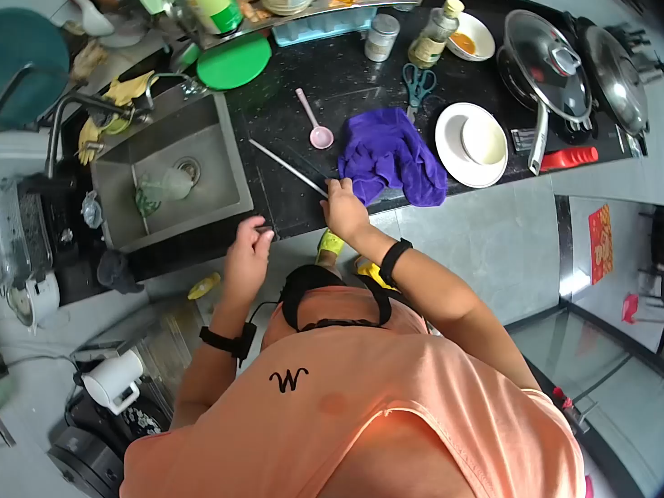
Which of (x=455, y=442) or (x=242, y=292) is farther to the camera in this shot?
(x=242, y=292)

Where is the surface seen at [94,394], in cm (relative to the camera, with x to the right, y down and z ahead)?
(-80.6, 50.5, 58.5)

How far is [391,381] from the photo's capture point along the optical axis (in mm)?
217

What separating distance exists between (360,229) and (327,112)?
12.35 inches

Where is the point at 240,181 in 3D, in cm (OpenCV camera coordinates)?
(-21.3, -16.2, 61.5)

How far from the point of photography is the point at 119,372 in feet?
2.54

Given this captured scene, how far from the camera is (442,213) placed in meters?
1.46

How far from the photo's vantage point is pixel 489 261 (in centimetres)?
149.4

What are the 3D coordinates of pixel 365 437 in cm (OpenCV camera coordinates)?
(2.8, 13.5, 16.5)

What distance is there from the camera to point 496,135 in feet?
1.79

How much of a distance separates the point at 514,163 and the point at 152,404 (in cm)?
151.1

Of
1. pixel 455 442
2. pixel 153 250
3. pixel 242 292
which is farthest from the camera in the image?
pixel 153 250

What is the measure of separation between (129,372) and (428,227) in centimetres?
162.3

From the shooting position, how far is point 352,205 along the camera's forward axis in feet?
1.62

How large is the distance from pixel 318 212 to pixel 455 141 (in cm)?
36.8

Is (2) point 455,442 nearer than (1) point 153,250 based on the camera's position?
Yes

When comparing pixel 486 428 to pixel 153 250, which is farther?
pixel 153 250

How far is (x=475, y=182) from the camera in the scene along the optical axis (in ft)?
1.87

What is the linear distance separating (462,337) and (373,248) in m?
0.20

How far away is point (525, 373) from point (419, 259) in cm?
23.5

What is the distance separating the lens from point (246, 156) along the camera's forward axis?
60.2 cm

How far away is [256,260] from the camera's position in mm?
447

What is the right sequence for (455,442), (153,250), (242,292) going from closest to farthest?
(455,442) → (242,292) → (153,250)
